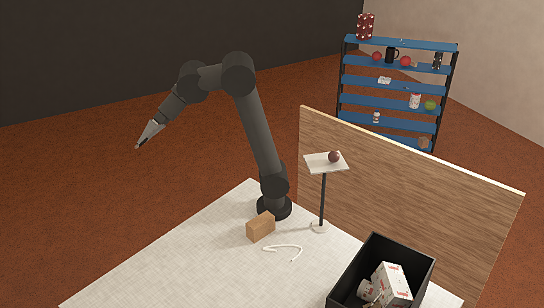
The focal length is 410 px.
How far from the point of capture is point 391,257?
1.301 meters

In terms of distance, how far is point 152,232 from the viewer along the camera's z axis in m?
2.559

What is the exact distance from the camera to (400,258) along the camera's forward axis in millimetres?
1280

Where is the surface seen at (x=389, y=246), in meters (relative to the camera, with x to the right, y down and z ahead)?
(0.366, 0.289, 1.285)

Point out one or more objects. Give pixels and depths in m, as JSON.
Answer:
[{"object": "box", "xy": [260, 226], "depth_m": 1.468}, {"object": "ball", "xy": [333, 156], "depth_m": 1.345}]

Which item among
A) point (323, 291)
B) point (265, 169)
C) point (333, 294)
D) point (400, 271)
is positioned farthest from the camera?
point (265, 169)

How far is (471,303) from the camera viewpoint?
1.727 m

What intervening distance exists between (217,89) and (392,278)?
0.779m

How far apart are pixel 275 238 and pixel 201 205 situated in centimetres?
134.3

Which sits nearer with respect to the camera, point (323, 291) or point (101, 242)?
point (323, 291)

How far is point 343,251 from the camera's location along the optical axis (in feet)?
4.767

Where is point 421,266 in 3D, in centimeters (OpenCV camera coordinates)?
(45.3, 34.1, 124.5)

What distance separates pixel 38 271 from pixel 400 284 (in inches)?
81.45

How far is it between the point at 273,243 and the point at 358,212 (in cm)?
61.6

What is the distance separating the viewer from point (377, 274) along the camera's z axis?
4.020 feet

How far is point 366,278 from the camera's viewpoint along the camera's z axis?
1.352 m

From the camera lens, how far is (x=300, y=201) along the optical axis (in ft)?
7.293

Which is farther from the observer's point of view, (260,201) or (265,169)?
(260,201)
